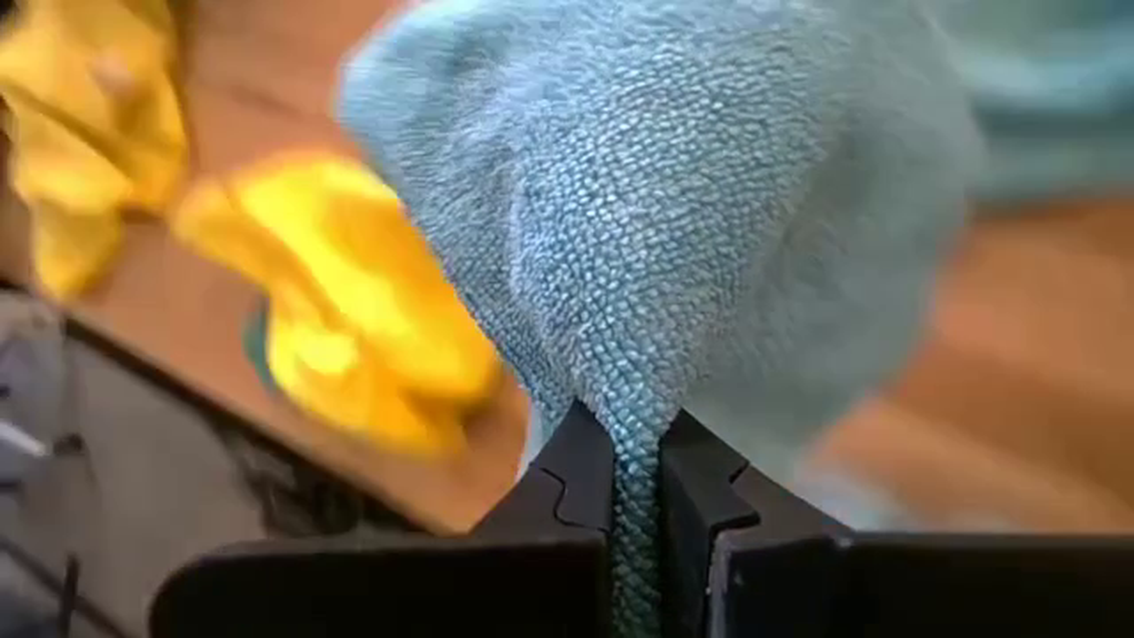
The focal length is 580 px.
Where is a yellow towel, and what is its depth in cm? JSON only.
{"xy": [383, 362], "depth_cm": 30.9}
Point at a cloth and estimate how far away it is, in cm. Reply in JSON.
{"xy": [1040, 50], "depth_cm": 24.3}
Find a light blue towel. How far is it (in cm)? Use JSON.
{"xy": [675, 167], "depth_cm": 9.9}
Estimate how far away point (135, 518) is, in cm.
175.0
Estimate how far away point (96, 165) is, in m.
0.41
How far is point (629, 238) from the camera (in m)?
0.09
